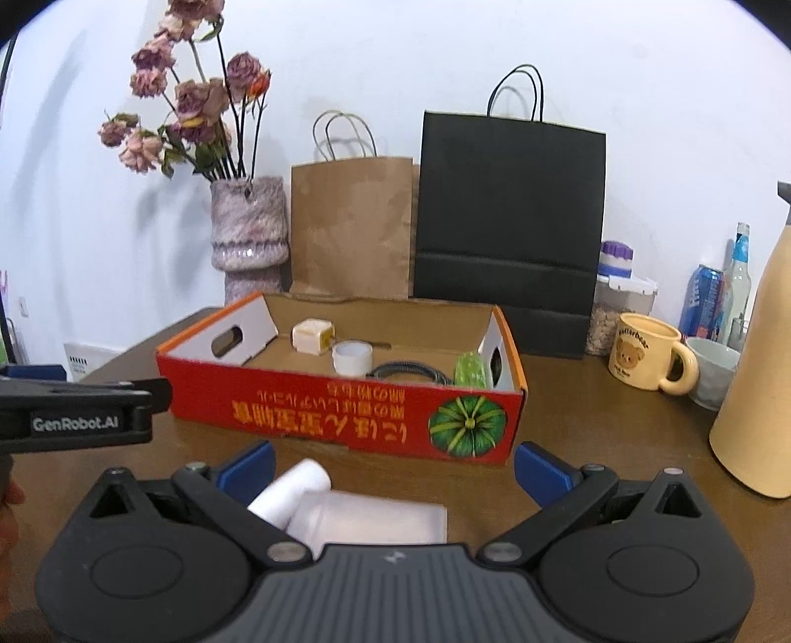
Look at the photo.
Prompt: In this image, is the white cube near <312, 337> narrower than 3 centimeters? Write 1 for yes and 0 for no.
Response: 0

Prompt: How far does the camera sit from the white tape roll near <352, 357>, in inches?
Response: about 15.9 inches

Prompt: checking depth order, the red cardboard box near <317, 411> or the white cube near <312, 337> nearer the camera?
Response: the red cardboard box

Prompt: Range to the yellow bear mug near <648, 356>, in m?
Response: about 0.387 meters

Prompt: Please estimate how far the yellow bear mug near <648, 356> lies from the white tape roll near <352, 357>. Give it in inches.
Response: about 14.5 inches

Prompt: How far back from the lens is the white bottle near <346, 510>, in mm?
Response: about 187 millimeters

